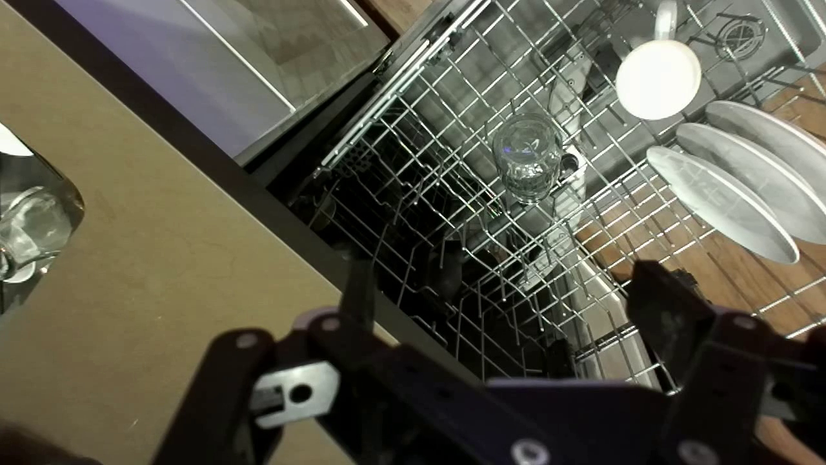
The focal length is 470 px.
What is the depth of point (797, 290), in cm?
55.4
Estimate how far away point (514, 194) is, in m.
0.644
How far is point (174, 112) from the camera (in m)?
0.372
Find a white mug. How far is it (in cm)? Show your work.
Position in the image: (658, 80)
Edges: (637, 46), (699, 88)
Size in the image = sqrt((699 - 637)^2 + (88 - 46)^2) = 75 px
Physical size: about 7.6 cm
Distance from the camera = focal length * physical size / size in the image = 470 * 7.6 / 75 = 47.6 cm
